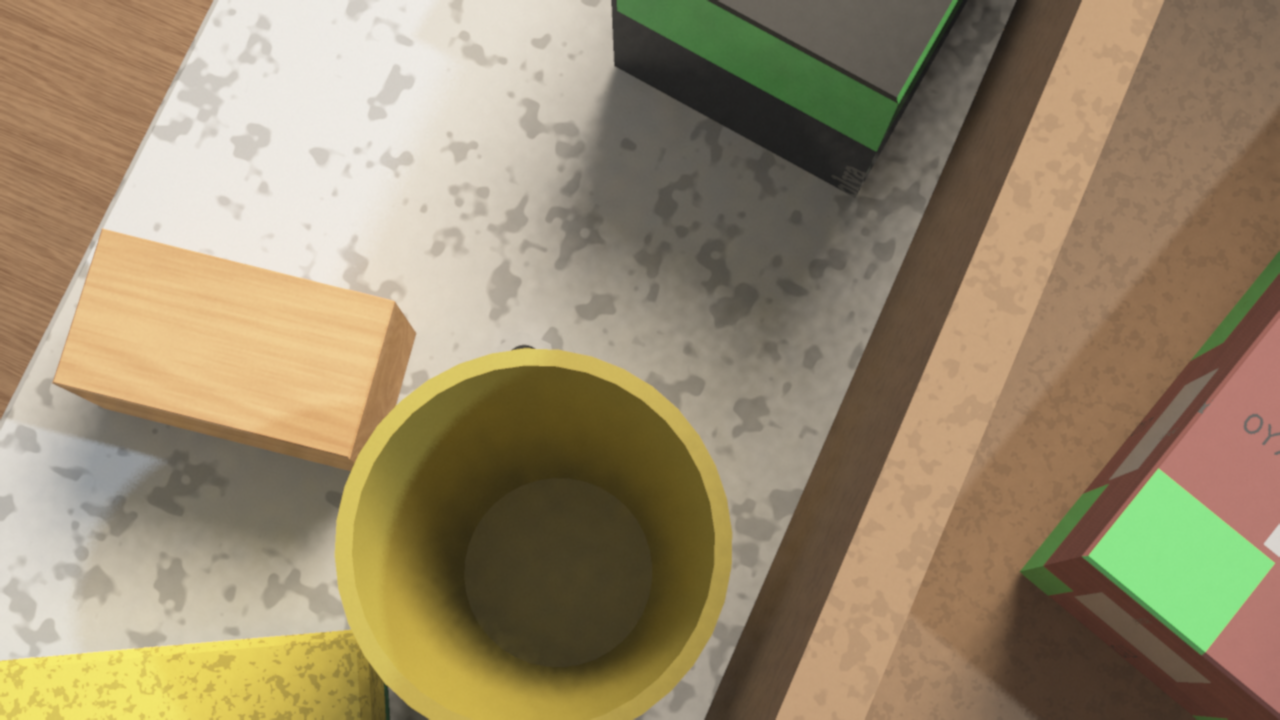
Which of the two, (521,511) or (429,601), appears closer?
(429,601)

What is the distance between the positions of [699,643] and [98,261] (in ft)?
0.519

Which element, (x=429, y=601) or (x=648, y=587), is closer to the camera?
(x=429, y=601)

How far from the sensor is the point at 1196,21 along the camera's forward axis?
394mm

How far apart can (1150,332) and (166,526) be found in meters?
0.229

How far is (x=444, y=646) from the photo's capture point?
0.323 meters

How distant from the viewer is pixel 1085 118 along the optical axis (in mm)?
215

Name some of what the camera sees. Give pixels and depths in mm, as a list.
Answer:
- cup (533, 542): 371 mm

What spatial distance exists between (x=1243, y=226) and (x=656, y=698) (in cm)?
19.4

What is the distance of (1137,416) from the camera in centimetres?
37.7

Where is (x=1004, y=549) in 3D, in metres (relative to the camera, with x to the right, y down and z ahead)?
(0.082, 0.043, 0.372)

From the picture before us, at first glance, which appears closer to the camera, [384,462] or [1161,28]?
[384,462]

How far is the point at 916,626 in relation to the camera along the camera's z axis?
36.9 cm

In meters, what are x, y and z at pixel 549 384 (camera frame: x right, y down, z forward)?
(-0.016, 0.004, 0.301)

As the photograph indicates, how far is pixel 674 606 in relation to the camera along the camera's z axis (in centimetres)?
32.0

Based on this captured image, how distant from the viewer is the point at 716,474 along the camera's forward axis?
11.30 inches

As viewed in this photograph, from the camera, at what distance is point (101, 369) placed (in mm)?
346

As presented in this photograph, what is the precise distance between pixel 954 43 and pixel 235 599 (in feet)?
0.697
